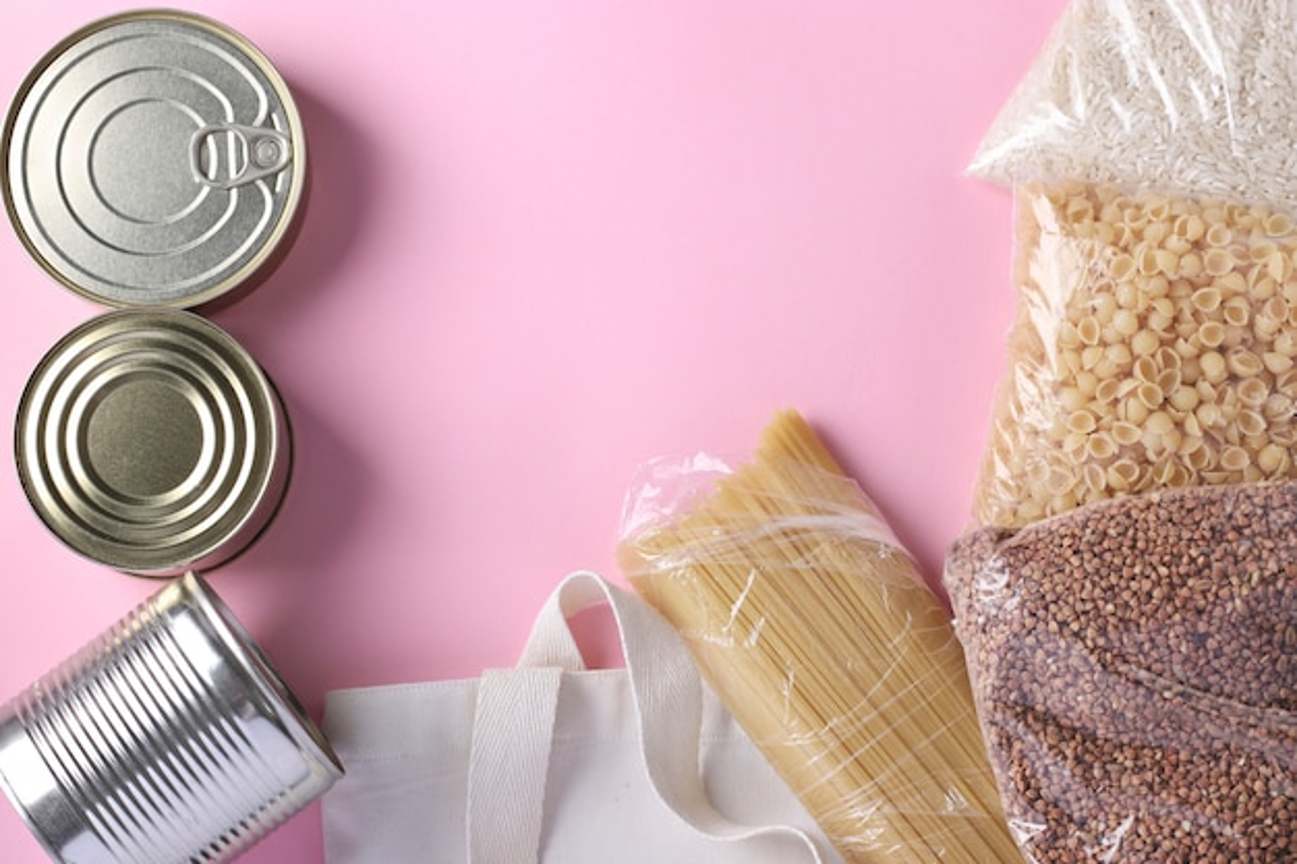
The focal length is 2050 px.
Prompt: Actual length of the pull tab ring located at (x=243, y=154), please.
Response: 28 millimetres

Prompt: Before I do anything, I need to know how wide the silver tin can located at (x=152, y=442) is.
Response: 76 millimetres

Prompt: Give your best guess for how wide the pull tab ring located at (x=243, y=154) is.
Response: 17 millimetres

